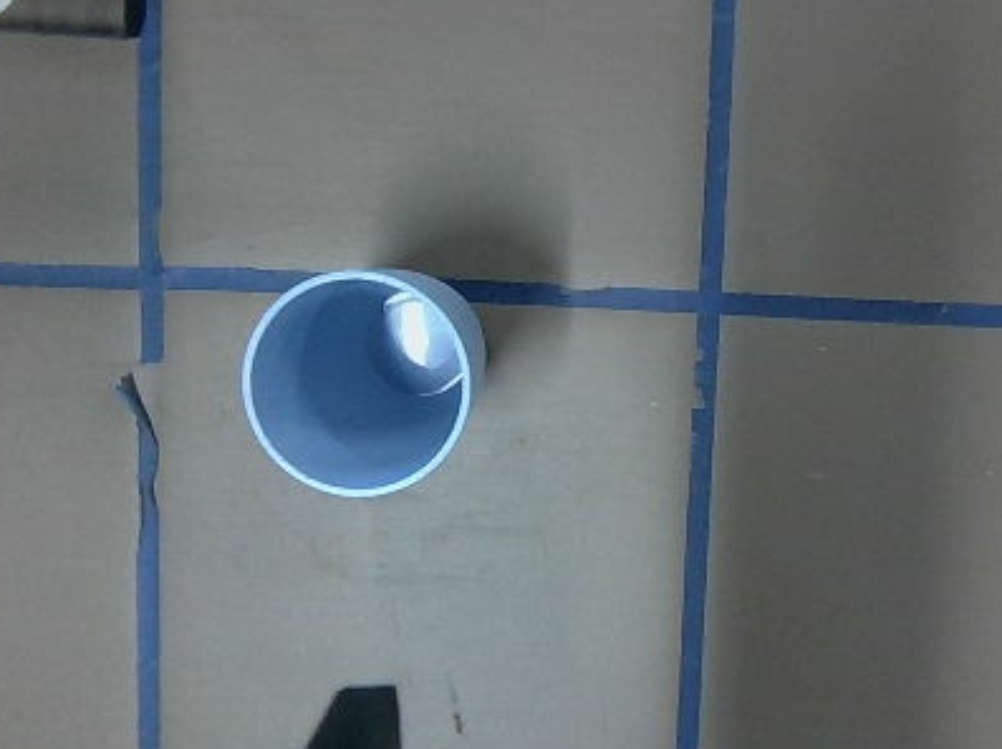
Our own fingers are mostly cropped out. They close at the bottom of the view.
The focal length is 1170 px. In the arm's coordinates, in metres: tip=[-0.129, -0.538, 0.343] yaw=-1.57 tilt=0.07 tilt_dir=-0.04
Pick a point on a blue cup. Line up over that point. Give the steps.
Blue cup: pixel (362, 366)
Spot straight below the gripper: (691, 392)
Offset right in the image: about -0.141 m
Offset up in the image: about 0.016 m
Image right, in the arm's axes = (cos(yaw), sin(yaw)) = (cos(-1.57), sin(-1.57)) = (0.001, -1.000)
Image up, in the arm's axes = (-sin(yaw), cos(yaw)) = (1.000, 0.001)
Move = offset right * image right + offset up * image up = -0.141 * (0.001, -1.000) + 0.016 * (1.000, 0.001) = (0.016, 0.141) m
Target = tip + move = (-0.129, -0.538) + (0.016, 0.141) = (-0.113, -0.397) m
Length of the move = sqrt(0.016^2 + 0.141^2) = 0.142 m
Lined up before the move (within 0.02 m)? 0.142 >= 0.02, so no
